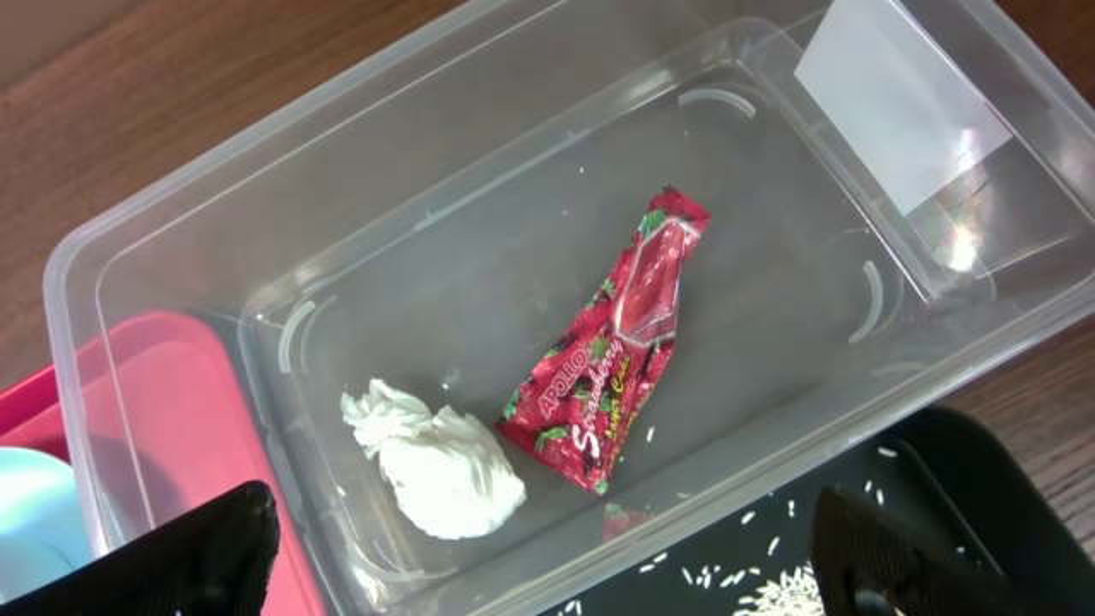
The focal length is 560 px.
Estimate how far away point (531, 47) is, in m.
0.225
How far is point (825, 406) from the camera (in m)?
0.236
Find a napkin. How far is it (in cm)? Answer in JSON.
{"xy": [437, 471], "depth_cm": 21.5}
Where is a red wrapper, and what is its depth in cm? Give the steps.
Position in the image: (616, 344)
Edges: (546, 464), (704, 211)
Span in pixels = √((704 − 546)² + (464 − 211)²) = 298 px
Real span ≈ 13.3 cm
Distance = focal length × real span / span in pixels = 560 × 13.3 / 298 = 25.0 cm
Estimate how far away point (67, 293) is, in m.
0.194
